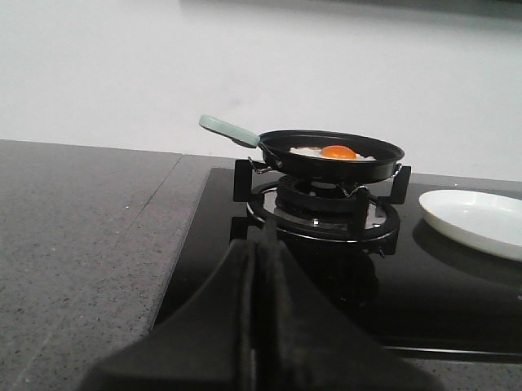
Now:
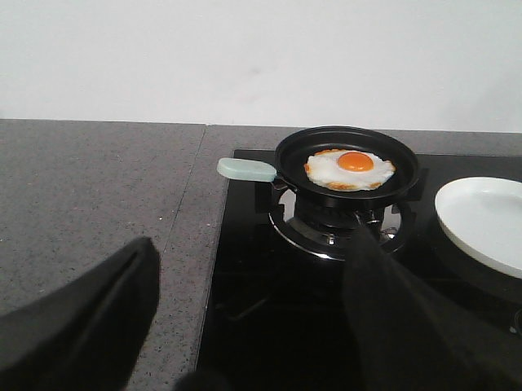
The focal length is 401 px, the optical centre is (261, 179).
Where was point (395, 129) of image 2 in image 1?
hidden
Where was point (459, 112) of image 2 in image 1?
[430, 154]
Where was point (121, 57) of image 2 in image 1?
[105, 79]
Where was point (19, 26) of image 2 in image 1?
[6, 42]
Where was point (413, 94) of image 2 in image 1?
[386, 134]
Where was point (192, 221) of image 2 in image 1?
[162, 211]
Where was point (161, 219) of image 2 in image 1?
[127, 207]
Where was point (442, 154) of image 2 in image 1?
[418, 184]
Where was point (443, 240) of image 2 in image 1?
[431, 234]
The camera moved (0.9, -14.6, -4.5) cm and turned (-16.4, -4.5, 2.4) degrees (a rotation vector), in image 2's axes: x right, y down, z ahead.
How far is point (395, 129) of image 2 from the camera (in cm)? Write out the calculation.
Same point in image 1: hidden, so can't triangulate
Depth by eye ≈ 74.0 cm
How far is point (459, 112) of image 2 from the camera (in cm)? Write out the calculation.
Same point in image 1: (430, 154)
Lens distortion: small
Corrected for the turn = (430, 154) rotated by (16.4, 4.5, -2.4) degrees = (478, 21)
Parallax in y = 21 − 112 = -91 px
Pixels from centre = 21 − 179 = -158 px
Depth = (focal length × move down − pixels from centre × move ahead) / parallax = (401 × (-14.6) − (-158) × (-4.5)) / (-91) = (-5854.6 − 711) / (-91) = -6565.6 / (-91) = 72.1 cm
